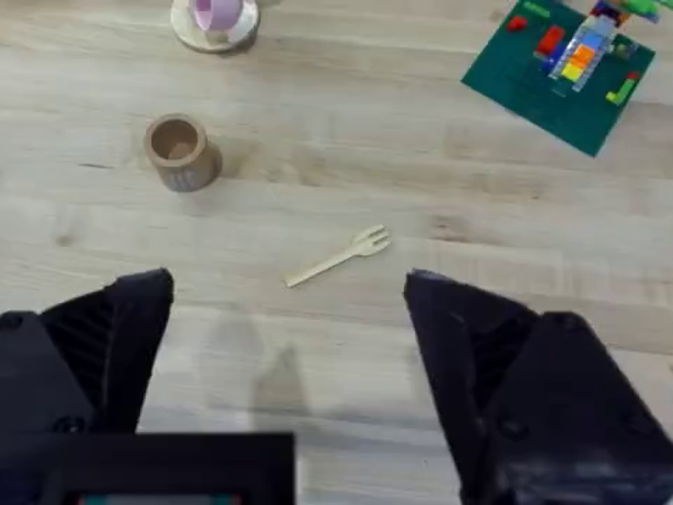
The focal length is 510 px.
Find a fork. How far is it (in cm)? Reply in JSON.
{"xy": [340, 258], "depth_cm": 49.5}
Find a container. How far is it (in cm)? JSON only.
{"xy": [177, 149], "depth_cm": 51.1}
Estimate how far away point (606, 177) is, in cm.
52.8
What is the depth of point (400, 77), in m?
0.567
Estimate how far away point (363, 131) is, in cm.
54.6
